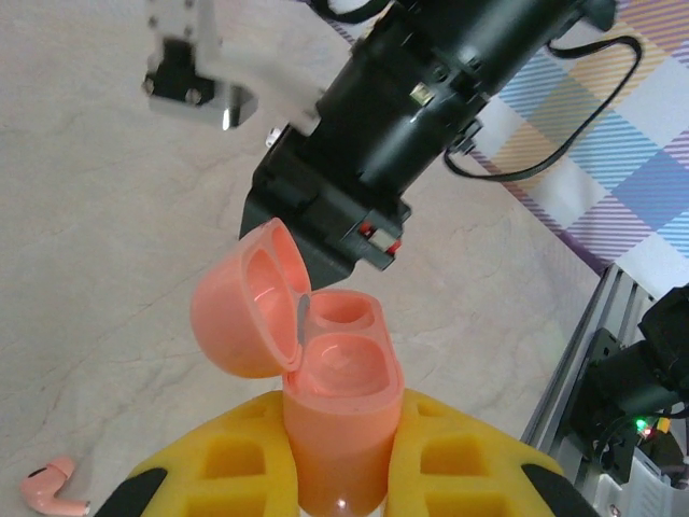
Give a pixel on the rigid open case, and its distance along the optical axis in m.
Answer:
(336, 372), 0.080 m

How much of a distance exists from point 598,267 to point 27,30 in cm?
82.5

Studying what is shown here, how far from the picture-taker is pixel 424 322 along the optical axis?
1.291 feet

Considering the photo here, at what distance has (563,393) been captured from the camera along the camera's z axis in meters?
0.420

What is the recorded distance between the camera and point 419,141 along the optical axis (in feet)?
0.553

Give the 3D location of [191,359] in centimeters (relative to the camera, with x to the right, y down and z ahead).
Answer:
(-9.5, 6.4, 27.2)

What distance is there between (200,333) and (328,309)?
0.039 meters

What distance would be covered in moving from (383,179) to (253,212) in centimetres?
5.7

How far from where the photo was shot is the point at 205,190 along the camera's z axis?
37.2 cm

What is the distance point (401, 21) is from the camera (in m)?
0.154

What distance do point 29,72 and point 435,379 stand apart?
43.9 centimetres

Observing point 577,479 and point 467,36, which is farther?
point 577,479

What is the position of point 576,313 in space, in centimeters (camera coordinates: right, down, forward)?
(30.2, 6.8, 53.2)

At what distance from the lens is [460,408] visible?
0.347 meters

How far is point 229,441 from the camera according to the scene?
6.8cm

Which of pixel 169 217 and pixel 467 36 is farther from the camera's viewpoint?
pixel 169 217

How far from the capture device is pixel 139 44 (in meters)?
0.465

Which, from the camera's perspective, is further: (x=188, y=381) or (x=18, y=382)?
(x=188, y=381)
